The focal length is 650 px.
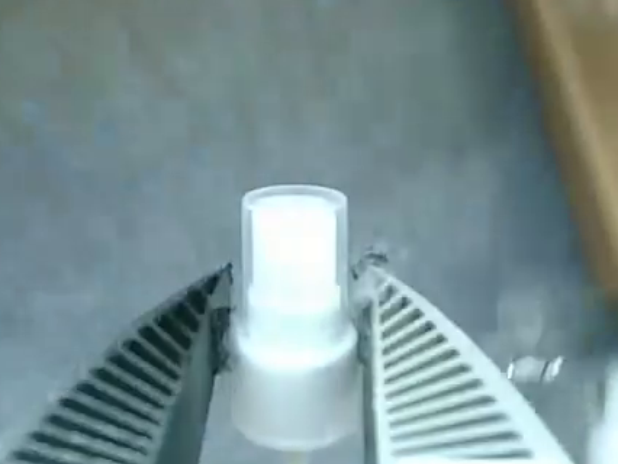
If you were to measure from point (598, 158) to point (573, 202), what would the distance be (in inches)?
1.42

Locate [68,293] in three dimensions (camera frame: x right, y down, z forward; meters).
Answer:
(-0.114, 0.029, 0.306)

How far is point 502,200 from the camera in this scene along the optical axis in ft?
0.93

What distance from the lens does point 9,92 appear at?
321 mm

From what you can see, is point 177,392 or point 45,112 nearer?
point 177,392

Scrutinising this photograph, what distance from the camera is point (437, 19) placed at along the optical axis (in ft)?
0.96

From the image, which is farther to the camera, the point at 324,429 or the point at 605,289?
the point at 605,289

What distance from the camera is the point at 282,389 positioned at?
0.376 ft

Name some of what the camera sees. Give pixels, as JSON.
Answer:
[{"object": "cardboard box", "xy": [605, 121]}]

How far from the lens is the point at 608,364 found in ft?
0.89

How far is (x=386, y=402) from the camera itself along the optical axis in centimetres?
9.6

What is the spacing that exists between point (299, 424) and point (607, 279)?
0.585ft

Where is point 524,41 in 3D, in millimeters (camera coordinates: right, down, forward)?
(91, -81, 281)

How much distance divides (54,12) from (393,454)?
308 millimetres

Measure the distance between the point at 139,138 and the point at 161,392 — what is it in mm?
229

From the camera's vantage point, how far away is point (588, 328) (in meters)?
0.27

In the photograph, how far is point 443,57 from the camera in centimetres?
29.2

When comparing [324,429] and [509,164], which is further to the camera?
[509,164]
